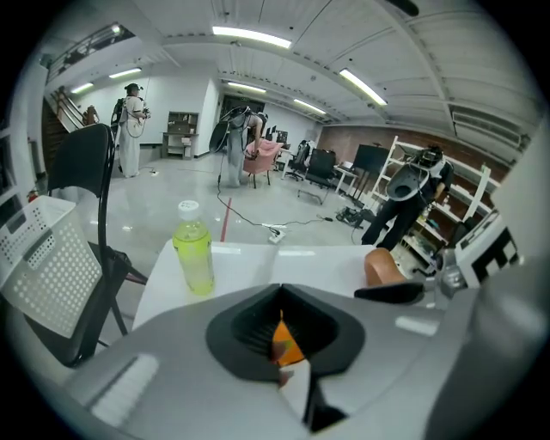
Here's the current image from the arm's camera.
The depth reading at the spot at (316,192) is 3.04 m.
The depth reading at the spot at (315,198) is 2.69 m.
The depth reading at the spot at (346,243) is 1.46 m.
